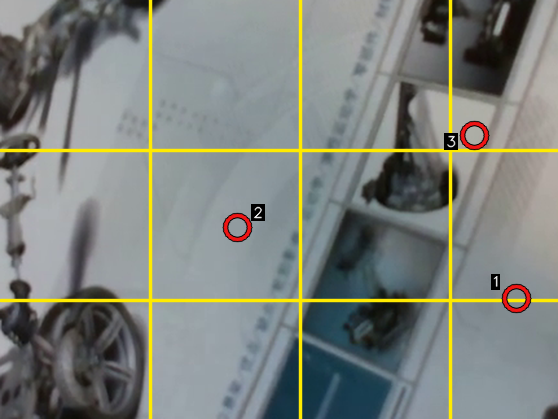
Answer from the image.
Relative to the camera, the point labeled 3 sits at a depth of 0.154 m.
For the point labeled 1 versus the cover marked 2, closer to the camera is the point labeled 1.
